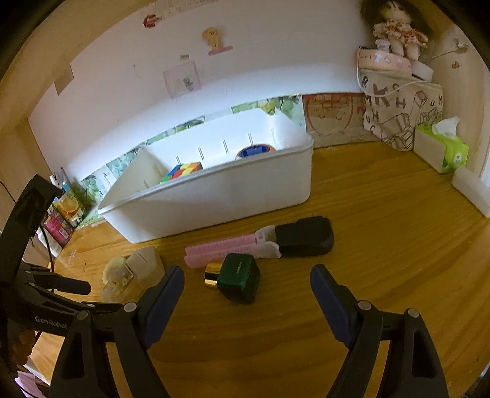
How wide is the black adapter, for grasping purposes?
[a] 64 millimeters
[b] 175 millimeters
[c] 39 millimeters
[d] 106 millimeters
c
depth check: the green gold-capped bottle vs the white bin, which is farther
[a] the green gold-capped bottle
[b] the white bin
b
